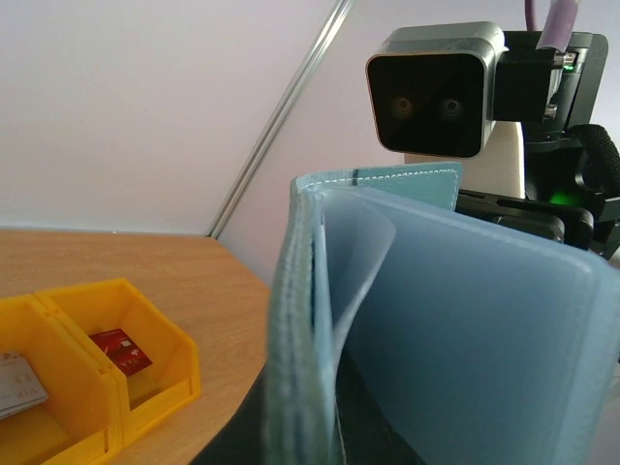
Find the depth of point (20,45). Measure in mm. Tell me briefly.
Along the camera's viewing axis, point (20,45) is 495 mm out.
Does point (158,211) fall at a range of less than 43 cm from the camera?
Nope.
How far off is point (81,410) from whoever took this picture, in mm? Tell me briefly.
Point (81,410) sits 355 mm from the camera.
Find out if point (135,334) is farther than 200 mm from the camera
Yep.
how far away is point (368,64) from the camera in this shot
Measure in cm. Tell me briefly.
The camera is separated from point (368,64) by 13.4 cm.
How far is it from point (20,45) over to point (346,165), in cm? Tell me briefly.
Point (346,165) lies at a distance from point (20,45) of about 63.1 cm.
